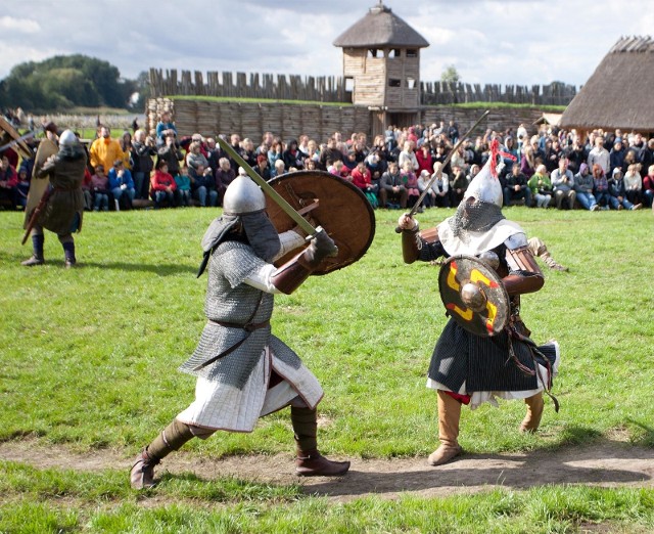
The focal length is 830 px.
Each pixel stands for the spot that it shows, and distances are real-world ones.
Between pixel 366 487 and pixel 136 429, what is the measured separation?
1682 mm

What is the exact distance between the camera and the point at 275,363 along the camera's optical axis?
4543 millimetres

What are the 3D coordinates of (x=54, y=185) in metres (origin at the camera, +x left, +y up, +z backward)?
(3.20, 0.95, -9.81)

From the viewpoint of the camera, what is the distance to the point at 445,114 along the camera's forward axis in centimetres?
3675

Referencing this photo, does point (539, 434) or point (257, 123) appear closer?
point (539, 434)

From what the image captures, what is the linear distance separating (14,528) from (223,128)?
1017 inches

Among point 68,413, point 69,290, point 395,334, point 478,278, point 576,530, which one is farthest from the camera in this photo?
point 69,290

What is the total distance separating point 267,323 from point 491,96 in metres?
40.6

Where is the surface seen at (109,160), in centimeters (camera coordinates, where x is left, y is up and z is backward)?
(389, 191, -1494)

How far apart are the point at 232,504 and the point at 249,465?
0.65m

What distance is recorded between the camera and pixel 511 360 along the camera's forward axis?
4.99m

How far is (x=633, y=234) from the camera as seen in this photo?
42.8ft

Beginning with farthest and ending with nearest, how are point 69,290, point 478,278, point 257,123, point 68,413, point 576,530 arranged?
point 257,123, point 69,290, point 68,413, point 478,278, point 576,530

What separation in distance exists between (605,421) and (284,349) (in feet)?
7.61

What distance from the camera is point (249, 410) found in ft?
14.3

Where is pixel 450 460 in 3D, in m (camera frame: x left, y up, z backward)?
(-0.74, -1.16, -5.02)

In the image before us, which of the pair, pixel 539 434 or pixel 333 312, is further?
pixel 333 312

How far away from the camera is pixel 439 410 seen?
16.7 ft

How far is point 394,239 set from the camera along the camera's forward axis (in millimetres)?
12438

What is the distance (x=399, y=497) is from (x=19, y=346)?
13.6 ft

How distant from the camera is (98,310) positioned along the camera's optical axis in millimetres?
8336

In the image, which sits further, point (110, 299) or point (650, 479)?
point (110, 299)

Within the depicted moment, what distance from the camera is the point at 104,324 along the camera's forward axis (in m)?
7.89
